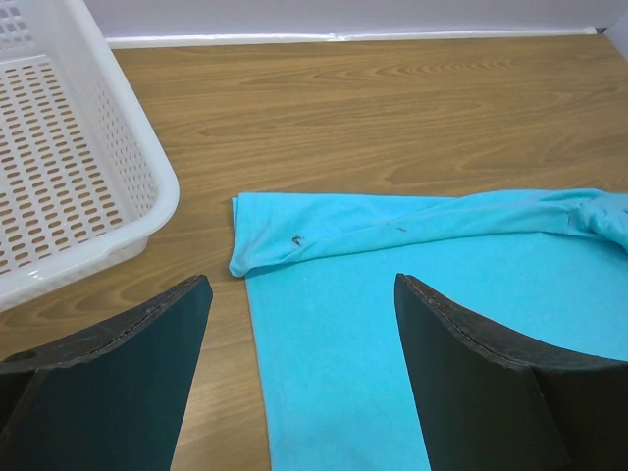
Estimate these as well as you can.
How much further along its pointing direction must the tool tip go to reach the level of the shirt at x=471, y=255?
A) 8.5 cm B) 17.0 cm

B

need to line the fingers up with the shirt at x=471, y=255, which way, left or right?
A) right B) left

A

